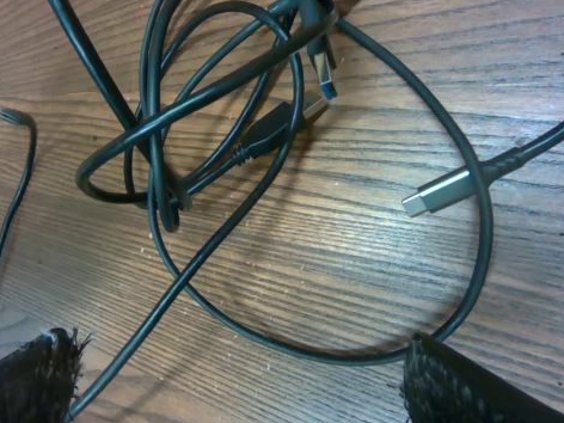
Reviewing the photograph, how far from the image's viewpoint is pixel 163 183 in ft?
0.471

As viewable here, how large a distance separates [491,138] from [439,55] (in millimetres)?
40

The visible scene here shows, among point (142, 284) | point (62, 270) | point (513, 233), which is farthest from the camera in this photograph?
point (62, 270)

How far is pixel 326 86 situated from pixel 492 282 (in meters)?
0.101

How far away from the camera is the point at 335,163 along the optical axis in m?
0.177

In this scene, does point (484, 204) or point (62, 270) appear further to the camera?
point (62, 270)

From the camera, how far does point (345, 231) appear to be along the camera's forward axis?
17.3 centimetres

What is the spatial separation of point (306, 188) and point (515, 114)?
8.5 cm

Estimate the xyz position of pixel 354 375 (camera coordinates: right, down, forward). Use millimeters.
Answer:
(30, 70, 168)

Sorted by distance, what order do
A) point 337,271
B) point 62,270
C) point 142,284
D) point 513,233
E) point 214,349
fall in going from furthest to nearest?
1. point 62,270
2. point 142,284
3. point 214,349
4. point 337,271
5. point 513,233

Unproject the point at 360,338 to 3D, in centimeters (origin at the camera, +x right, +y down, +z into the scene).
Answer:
(3.3, 5.4, 16.8)

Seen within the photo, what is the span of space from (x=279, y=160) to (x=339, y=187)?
3.0 cm

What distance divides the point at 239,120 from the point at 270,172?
0.034 metres

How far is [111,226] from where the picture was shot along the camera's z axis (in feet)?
0.768

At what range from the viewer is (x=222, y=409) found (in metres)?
0.194

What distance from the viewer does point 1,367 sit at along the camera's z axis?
0.066 m

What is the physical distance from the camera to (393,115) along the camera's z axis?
0.167 meters

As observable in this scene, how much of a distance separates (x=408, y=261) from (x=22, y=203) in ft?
0.899

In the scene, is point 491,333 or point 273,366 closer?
point 491,333

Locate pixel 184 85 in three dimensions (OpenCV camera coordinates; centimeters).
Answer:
(-5.6, -7.2, 21.6)

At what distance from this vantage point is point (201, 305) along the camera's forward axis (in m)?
0.198

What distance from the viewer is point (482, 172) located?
0.150m
